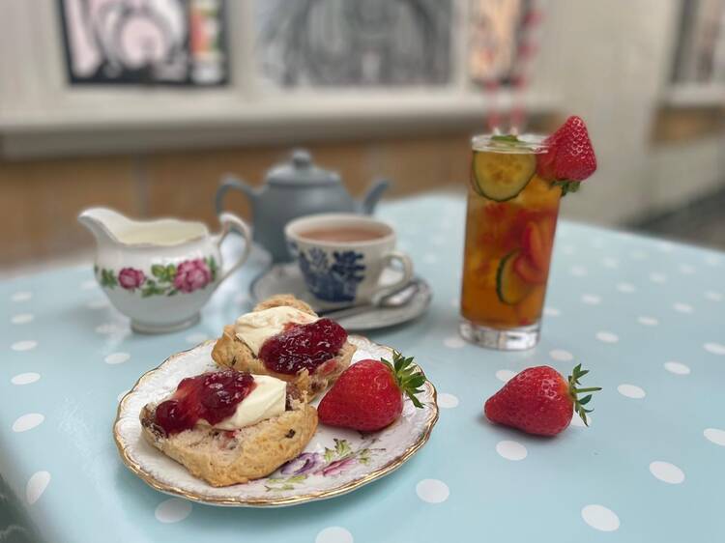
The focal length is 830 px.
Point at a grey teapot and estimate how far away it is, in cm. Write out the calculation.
Position in the image: (296, 199)
Endpoints: (217, 211), (389, 184)
Apparent size = sqrt((389 - 217)^2 + (211 - 184)^2) = 174 px
Physical size ≈ 15.7 cm
Distance = focal length * physical size / apparent size = 830 * 15.7 / 174 = 74.9 cm
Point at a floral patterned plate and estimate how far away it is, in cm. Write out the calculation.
Position in the image: (293, 478)
Endpoints: (113, 435), (420, 446)
Apparent size = sqrt((420 - 113)^2 + (446 - 435)^2) = 307 px
Physical size ≈ 16.4 cm
Distance = focal length * physical size / apparent size = 830 * 16.4 / 307 = 44.3 cm
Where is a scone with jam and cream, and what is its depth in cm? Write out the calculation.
Position in the image: (231, 425)
Endpoints: (142, 429), (316, 421)
Apparent size = sqrt((316 - 142)^2 + (429 - 421)^2) = 174 px
Physical size ≈ 9.3 cm
Distance = focal length * physical size / apparent size = 830 * 9.3 / 174 = 44.4 cm
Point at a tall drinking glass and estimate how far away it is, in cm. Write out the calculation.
Position in the image: (507, 243)
Endpoints: (501, 348), (512, 137)
Apparent size = sqrt((512 - 501)^2 + (348 - 137)^2) = 211 px
Physical size ≈ 14.8 cm
Distance = focal length * physical size / apparent size = 830 * 14.8 / 211 = 58.2 cm
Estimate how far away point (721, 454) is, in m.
0.471
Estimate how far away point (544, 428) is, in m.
0.475
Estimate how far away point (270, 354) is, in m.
0.490
